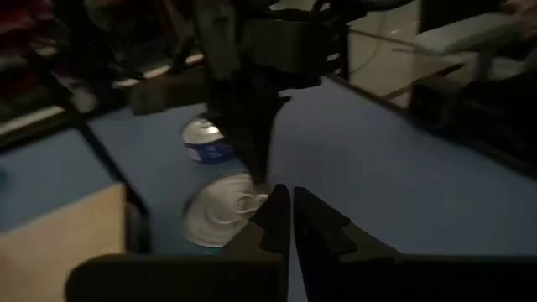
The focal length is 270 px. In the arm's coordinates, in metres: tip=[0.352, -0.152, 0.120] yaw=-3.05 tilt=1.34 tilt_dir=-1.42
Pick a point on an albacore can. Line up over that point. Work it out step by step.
Albacore can: pixel (206, 143)
Spot straight below the gripper: below the picture
Offset right in the picture ≈ -0.106 m
Offset up in the picture ≈ 0.198 m
Picture right, in the arm's axes = (cos(yaw), sin(yaw)) = (cos(-3.05), sin(-3.05)) = (-0.996, -0.091)
Picture up, in the arm's axes = (-sin(yaw), cos(yaw)) = (0.091, -0.996)
Move = offset right * picture right + offset up * picture up = -0.106 * (-0.996, -0.091) + 0.198 * (0.091, -0.996) = (0.124, -0.188) m
Goal = tip + move = (0.352, -0.152) + (0.124, -0.188) = (0.476, -0.340) m
Length of the move = sqrt(0.124^2 + (-0.188)^2) = 0.225 m
Lined up to begin with (within 0.02 m)? 0.225 >= 0.02, so no
